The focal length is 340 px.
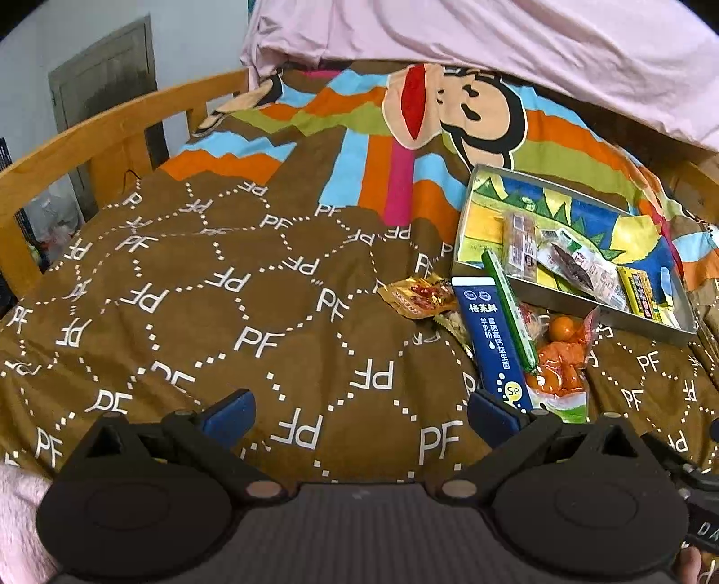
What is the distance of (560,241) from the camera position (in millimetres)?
401

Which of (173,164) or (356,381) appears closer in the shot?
(356,381)

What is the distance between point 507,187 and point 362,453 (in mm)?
470

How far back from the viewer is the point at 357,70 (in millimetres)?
596

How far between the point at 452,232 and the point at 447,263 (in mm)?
62

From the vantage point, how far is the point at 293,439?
208mm

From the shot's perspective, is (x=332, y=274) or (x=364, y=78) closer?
(x=332, y=274)

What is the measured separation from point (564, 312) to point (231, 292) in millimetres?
347

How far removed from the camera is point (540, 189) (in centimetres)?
46.7

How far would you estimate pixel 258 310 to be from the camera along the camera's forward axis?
0.841 ft

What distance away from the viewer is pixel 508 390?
0.235 m

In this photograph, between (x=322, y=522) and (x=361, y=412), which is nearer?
(x=322, y=522)

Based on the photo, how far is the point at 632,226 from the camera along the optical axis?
1.358ft

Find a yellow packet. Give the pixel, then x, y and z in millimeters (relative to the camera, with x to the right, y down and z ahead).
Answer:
(641, 294), at (368, -23, 325)

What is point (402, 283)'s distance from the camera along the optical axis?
336 millimetres

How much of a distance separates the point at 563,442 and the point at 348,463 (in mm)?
154

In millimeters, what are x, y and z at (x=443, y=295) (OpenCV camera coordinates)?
(81, -16, 323)

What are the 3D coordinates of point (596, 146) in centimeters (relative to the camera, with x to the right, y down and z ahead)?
(48.6, -34.2, 49.8)
